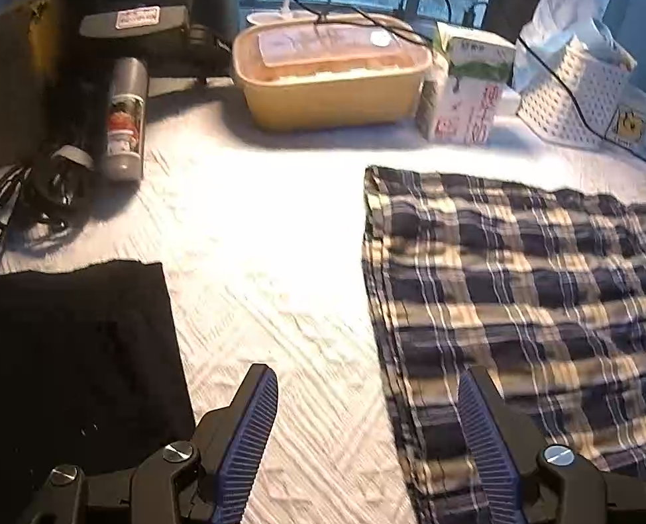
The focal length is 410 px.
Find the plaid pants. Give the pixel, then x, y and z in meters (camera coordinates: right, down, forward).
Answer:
(590,298), at (0.168, 0.022, 0.217)

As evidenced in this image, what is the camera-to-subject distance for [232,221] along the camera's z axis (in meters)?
0.253

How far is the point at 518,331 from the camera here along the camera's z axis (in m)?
0.202

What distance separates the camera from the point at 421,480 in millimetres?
149

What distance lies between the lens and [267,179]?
0.940 ft

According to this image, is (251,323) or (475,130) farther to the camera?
(475,130)

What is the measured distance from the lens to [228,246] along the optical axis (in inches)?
9.38

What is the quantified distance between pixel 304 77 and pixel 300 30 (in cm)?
7.3

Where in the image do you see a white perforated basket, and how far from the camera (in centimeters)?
(582, 93), 34.5 centimeters

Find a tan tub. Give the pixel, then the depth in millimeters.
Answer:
(328,89), 299 millimeters

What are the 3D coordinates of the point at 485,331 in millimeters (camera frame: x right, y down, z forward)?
(86, 37, 202)

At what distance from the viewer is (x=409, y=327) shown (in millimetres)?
203

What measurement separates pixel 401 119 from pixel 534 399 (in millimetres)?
291

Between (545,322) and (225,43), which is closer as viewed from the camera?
(545,322)

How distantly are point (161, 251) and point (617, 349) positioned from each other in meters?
0.279

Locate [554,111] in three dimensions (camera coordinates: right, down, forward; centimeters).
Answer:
(24.8, -16.8, 37.0)

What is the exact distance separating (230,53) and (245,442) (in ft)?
1.080

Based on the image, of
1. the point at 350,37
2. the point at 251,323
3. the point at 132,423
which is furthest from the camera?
the point at 350,37

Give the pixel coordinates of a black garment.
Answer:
[40,364]

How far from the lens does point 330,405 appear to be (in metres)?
0.177

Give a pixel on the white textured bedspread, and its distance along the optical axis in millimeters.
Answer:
(278, 298), 216 millimeters

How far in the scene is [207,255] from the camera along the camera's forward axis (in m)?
0.232

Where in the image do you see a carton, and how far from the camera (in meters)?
(461, 93), 0.324 meters
